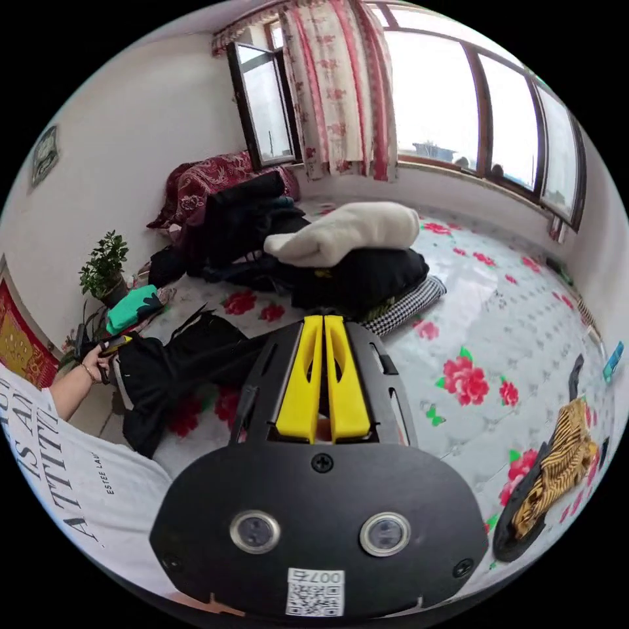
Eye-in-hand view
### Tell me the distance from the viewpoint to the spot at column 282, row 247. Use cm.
42 cm

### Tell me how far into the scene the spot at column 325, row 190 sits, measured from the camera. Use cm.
145 cm

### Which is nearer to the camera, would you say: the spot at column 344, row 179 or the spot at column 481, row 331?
the spot at column 481, row 331

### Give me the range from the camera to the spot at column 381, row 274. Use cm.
37 cm

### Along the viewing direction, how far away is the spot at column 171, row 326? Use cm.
62 cm

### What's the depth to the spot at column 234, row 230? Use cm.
48 cm

